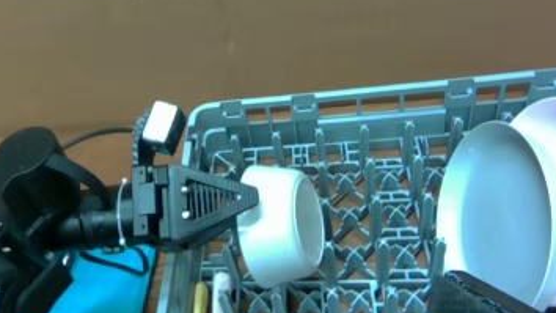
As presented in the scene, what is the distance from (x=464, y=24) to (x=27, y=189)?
0.57 m

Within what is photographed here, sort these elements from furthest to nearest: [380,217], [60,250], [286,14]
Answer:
[286,14] > [380,217] > [60,250]

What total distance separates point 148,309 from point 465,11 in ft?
1.76

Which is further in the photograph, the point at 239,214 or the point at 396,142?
the point at 396,142

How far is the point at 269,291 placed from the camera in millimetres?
581

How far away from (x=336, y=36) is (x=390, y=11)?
2.93 inches

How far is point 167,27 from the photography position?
2.261 feet

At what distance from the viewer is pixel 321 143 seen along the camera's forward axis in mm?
700

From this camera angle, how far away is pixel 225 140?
69.7 centimetres

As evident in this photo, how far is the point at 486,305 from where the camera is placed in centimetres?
8.8

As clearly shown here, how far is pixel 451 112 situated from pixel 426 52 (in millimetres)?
98

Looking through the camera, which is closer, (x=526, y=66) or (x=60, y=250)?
(x=60, y=250)

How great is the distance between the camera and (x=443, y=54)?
72.6 cm

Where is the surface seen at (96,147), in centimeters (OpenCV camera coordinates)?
(-29.8, -1.4, 80.6)

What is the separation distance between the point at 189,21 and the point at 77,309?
0.40 metres

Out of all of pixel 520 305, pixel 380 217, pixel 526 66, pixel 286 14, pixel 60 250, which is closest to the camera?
pixel 520 305

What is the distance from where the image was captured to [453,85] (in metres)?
0.66

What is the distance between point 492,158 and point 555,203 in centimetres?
11.0

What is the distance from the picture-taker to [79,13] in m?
0.67

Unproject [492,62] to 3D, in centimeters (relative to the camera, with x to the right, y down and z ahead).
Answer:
(28.4, -12.9, 73.6)

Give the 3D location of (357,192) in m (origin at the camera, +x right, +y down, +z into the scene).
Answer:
(0.095, 0.043, 0.669)

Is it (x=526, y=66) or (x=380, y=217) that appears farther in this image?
(x=526, y=66)

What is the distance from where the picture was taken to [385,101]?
2.286 ft
